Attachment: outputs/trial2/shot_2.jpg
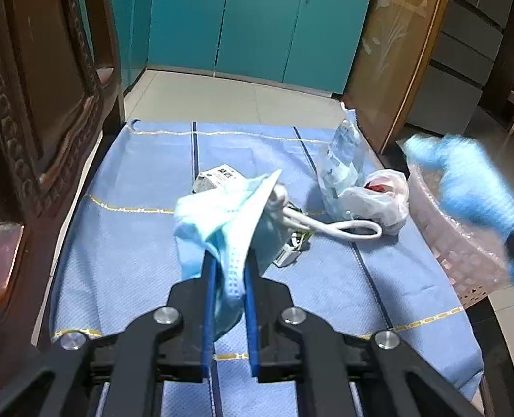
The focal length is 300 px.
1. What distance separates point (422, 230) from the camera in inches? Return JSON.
{"estimate_in": 14}
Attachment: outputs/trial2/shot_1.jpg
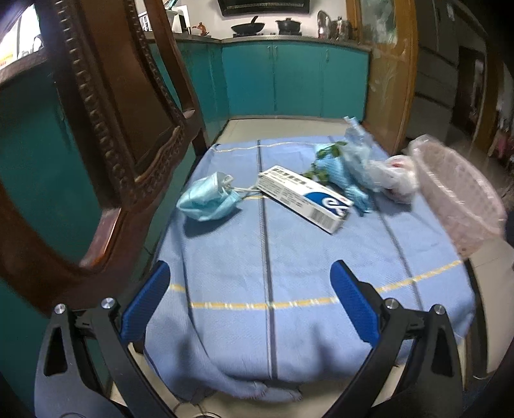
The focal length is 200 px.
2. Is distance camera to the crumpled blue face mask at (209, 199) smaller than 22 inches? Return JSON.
{"estimate": true}
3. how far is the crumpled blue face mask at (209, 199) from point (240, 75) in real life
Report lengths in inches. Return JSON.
{"estimate_in": 65}
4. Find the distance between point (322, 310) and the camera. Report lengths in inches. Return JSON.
{"estimate_in": 6}
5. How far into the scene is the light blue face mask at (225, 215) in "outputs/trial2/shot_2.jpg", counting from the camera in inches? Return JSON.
{"estimate_in": 4}
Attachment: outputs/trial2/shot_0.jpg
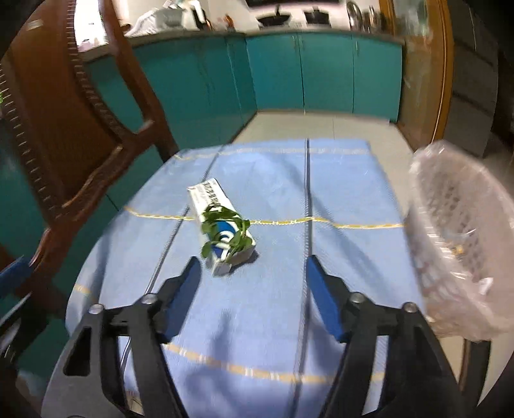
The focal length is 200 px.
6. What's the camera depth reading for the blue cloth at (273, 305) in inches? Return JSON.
{"estimate_in": 6}
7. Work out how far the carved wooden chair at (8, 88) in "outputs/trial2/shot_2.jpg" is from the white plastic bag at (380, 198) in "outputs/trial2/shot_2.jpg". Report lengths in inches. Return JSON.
{"estimate_in": 13}
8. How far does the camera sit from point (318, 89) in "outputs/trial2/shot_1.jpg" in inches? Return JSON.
{"estimate_in": 56}
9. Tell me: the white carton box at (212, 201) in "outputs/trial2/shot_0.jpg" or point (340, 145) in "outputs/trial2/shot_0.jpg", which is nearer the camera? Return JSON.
{"estimate": "white carton box at (212, 201) in \"outputs/trial2/shot_0.jpg\""}
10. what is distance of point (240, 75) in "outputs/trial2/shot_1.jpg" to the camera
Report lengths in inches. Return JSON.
{"estimate_in": 57}
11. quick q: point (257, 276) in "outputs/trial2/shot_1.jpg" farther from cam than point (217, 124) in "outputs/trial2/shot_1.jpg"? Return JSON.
{"estimate": false}
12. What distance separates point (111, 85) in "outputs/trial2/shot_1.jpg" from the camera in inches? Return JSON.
{"estimate_in": 5}
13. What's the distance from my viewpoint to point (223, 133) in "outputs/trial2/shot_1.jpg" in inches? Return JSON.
{"estimate_in": 60}
